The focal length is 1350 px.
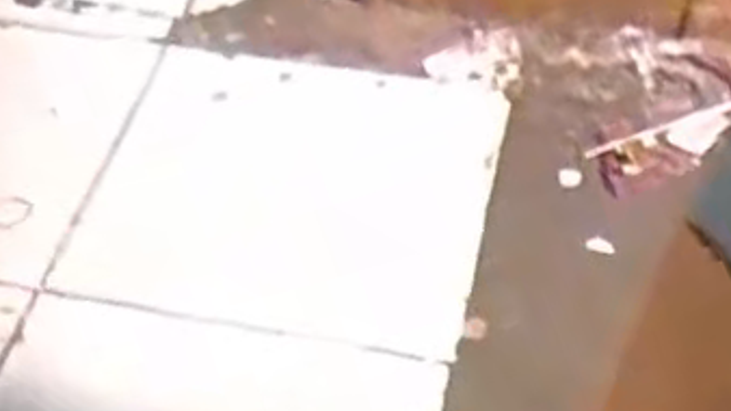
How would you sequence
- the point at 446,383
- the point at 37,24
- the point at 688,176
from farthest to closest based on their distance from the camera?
the point at 37,24 > the point at 688,176 > the point at 446,383

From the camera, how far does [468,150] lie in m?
1.04

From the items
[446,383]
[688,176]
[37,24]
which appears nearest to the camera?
[446,383]

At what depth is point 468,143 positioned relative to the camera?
1039mm

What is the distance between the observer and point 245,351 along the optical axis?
0.88 m

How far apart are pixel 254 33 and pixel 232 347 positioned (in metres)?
0.33

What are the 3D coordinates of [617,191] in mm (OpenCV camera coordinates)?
(183, -10, 996)

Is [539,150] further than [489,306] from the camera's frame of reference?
Yes

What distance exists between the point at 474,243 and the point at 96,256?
267 millimetres

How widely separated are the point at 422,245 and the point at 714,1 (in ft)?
1.05

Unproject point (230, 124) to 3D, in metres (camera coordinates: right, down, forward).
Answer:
(-0.104, -0.063, 1.040)

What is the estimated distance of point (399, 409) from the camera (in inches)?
33.69

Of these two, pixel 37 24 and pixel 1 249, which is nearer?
pixel 1 249

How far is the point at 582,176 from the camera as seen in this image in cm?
100.5

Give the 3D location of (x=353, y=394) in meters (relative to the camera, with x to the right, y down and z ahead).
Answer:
(-0.008, 0.121, 0.863)

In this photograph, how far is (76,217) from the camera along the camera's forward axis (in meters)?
0.96

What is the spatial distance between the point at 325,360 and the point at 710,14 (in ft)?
1.45

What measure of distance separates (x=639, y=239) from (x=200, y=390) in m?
0.33

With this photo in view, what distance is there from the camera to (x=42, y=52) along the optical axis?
3.532 feet

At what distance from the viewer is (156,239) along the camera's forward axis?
3.089 ft

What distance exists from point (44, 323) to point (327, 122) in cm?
28.5

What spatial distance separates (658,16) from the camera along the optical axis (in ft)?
3.58

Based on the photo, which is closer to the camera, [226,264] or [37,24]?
[226,264]
